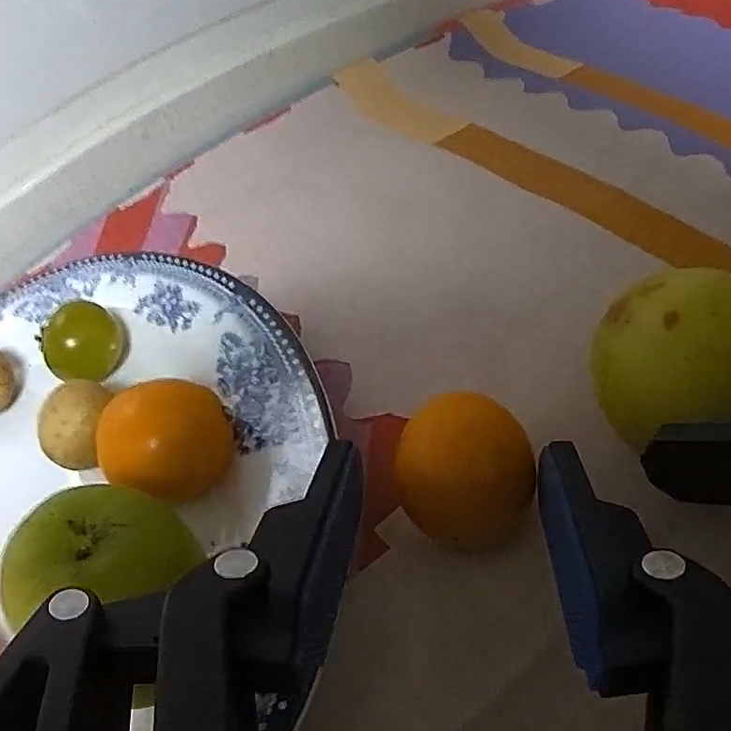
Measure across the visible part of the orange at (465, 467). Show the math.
Real size ≈ 3.4 cm
Endpoints: (440, 544), (489, 397)
Size in pixels = √((489 - 440)² + (544 - 397)²) = 155 px
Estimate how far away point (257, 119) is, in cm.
25.5
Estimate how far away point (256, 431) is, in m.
0.141
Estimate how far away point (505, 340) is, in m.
0.167
